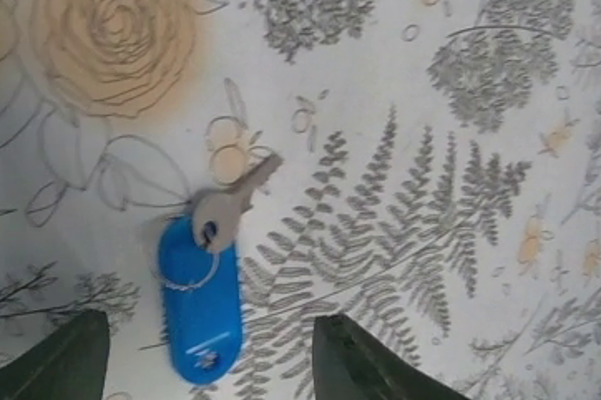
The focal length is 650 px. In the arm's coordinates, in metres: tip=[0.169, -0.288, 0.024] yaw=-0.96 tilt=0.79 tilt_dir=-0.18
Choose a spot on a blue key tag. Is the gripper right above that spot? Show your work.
Blue key tag: at (203, 294)
Where the gripper would land: (176, 309)
Offset right in the image ≈ 0.008 m
Offset up in the image ≈ 0.002 m
Image right, in the arm's axes = (cos(yaw), sin(yaw)) = (cos(-0.96), sin(-0.96)) = (0.574, -0.819)
Image up, in the arm's axes = (-sin(yaw), cos(yaw)) = (0.819, 0.574)
Move = offset right × image right + offset up × image up = 0.008 × (0.574, -0.819) + 0.002 × (0.819, 0.574) = (0.006, -0.005) m
Target = tip + move = (0.169, -0.288) + (0.006, -0.005) = (0.175, -0.293) m
Distance to move = √(0.006² + (-0.005)²) = 0.008 m
Lined up (within 0.02 m)? 0.008 < 0.02, so yes
